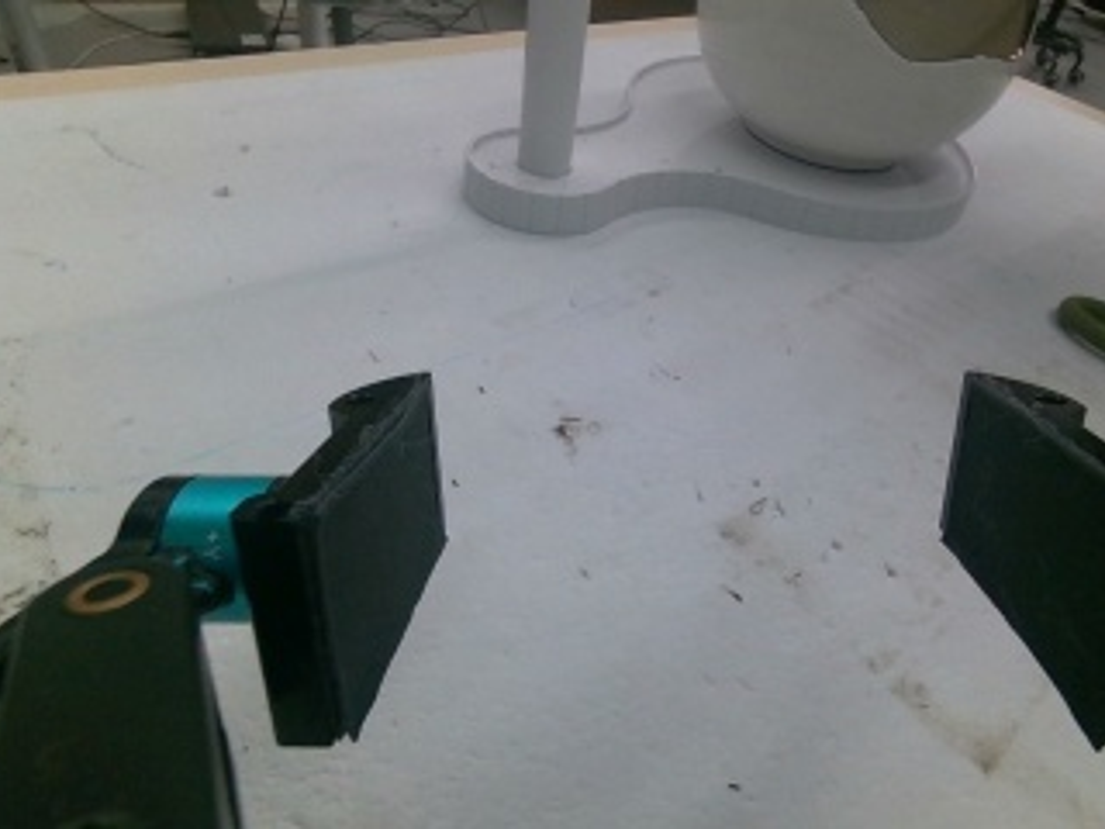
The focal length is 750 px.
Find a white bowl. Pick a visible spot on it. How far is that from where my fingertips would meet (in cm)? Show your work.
Where the fingertips would meet: pixel (692, 464), depth ≈ 11.4 cm
White bowl: pixel (854, 77), depth ≈ 27.7 cm
Forward = object depth − fingertip depth = 27.7 − 11.4 = 16.3 cm
Right of the fingertips ≈ 7.4 cm
Down from the fingertips ≈ -13.3 cm
Total distance = √(forward² + right² + down²) = √(16.3² + 7.4² + (-13.3)²) = 22.3 cm
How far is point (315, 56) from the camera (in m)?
0.353
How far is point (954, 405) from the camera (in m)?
0.237
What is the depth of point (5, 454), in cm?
16.3
